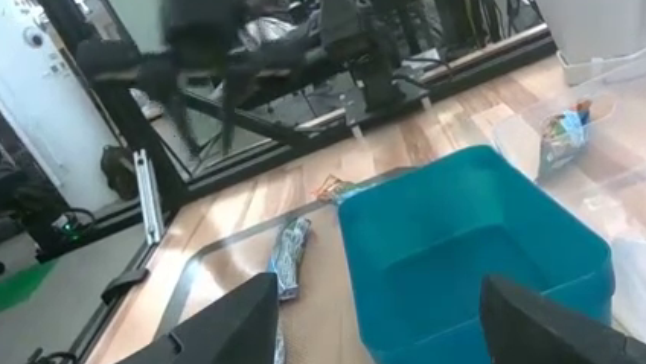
Query: Out of the spot at (633, 189) and the spot at (43, 200), which is closer in?
(A) the spot at (633, 189) (B) the spot at (43, 200)
Result: (A) the spot at (633, 189)
Query: Tell me how far into the scene the spot at (142, 84) sits, measured from the camera.
(A) 293.1 centimeters (B) 43.6 centimeters (C) 155.3 centimeters (D) 82.3 centimeters
Result: (B) 43.6 centimeters
Query: What depth does the camera see the spot at (384, 29) at?
(A) 116.5 centimeters (B) 69.1 centimeters
Result: (B) 69.1 centimeters
Query: The spot at (494, 233) is how far from the camera?
(A) 59.1 centimeters (B) 38.8 centimeters (C) 25.5 centimeters
Result: (B) 38.8 centimeters
Query: what depth is the spot at (54, 209) at
(A) 47.3 centimeters (B) 80.7 centimeters
Result: (B) 80.7 centimeters
Query: How much distance separates the camera from the spot at (279, 171)?
(A) 34.6 centimeters (B) 74.6 centimeters (C) 109.5 centimeters (D) 50.8 centimeters
Result: (B) 74.6 centimeters
Query: Report the point-to-point distance between the spot at (384, 29) and the spot at (43, 200).
(A) 27.0 centimeters (B) 5.6 centimeters (C) 59.2 centimeters (D) 12.3 centimeters
Result: (C) 59.2 centimeters
